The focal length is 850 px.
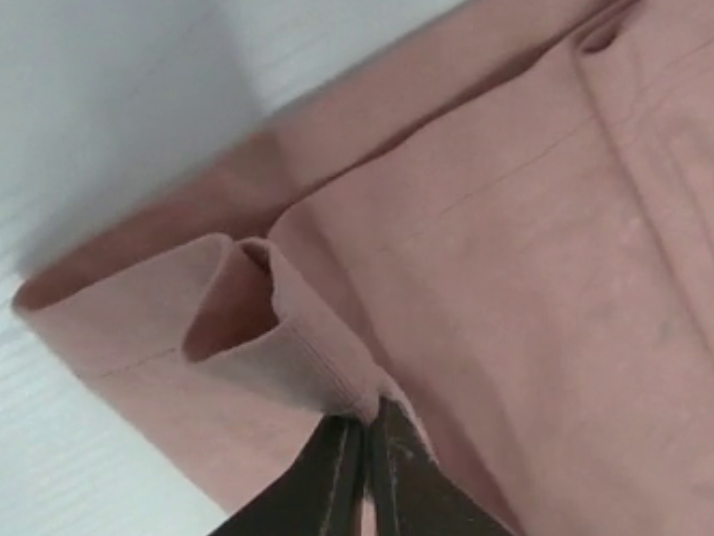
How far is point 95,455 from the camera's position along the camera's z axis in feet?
0.622

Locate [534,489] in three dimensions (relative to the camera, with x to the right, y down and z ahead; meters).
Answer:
(0.048, 0.061, 0.228)

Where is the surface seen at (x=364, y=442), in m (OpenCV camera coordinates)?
(0.001, 0.025, 0.120)

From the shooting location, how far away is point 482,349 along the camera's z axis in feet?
0.652

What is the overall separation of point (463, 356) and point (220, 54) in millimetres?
89

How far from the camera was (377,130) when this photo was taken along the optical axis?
165 mm

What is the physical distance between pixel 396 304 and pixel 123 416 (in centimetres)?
6.5

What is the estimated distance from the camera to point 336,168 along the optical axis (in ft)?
0.546

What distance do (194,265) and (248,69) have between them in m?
0.037

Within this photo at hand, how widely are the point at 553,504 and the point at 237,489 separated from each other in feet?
0.303

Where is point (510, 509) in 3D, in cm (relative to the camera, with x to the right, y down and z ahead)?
(4.2, 6.7, 22.9)

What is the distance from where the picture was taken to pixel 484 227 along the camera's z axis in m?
0.183

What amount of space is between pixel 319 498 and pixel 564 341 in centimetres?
12.4

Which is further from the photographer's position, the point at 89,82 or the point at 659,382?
the point at 659,382

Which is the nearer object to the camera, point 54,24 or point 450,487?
point 450,487

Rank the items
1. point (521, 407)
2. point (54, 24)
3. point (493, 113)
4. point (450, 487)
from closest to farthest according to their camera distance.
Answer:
point (450, 487), point (54, 24), point (493, 113), point (521, 407)

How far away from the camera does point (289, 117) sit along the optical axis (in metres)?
0.160

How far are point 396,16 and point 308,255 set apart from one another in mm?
49

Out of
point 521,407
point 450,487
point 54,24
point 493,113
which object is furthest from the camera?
point 521,407

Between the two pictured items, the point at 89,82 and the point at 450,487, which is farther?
the point at 89,82

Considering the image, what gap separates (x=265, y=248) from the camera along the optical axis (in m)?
0.163

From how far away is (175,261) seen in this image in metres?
0.156

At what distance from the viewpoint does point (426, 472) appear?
0.342ft
